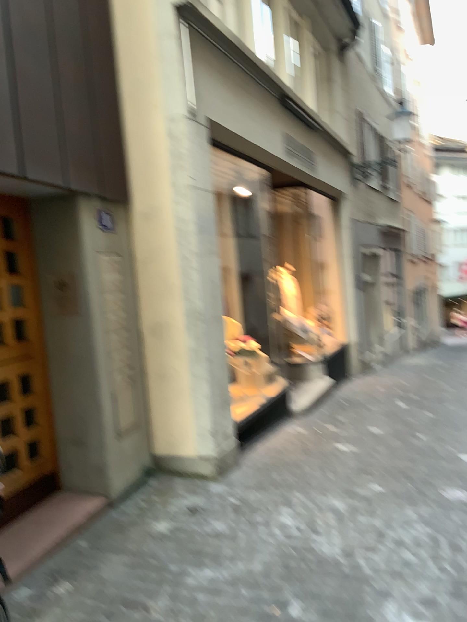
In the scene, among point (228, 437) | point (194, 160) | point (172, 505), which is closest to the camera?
point (172, 505)

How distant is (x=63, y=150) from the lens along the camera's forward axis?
3277mm

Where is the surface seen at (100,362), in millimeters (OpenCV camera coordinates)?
(-953, 374, 3686)

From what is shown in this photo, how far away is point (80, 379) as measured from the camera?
3688 mm

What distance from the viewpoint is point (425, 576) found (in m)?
2.70

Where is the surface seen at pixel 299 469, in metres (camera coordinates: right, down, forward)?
(0.54, 1.33, 4.34)

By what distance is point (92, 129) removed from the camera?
12.0 feet

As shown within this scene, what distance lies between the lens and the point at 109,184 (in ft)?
12.6

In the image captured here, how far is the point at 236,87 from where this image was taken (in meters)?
4.75

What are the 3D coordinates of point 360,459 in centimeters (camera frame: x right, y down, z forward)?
(109, 130, 452)

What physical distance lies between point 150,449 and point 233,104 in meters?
3.12

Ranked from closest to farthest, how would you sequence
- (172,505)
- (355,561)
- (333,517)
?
(355,561) → (333,517) → (172,505)

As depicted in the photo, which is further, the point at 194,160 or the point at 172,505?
the point at 194,160

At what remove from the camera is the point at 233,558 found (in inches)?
115

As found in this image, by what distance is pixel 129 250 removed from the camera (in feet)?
13.6

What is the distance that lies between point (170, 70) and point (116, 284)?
1.67 m

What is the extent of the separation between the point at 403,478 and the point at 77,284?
2.86 m

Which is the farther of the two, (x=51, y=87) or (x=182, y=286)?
(x=182, y=286)

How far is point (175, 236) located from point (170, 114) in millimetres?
918

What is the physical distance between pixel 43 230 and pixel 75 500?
6.26 feet

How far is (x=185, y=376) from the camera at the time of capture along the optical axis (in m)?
4.14

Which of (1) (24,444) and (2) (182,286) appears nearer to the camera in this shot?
(1) (24,444)

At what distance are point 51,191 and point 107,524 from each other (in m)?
2.23
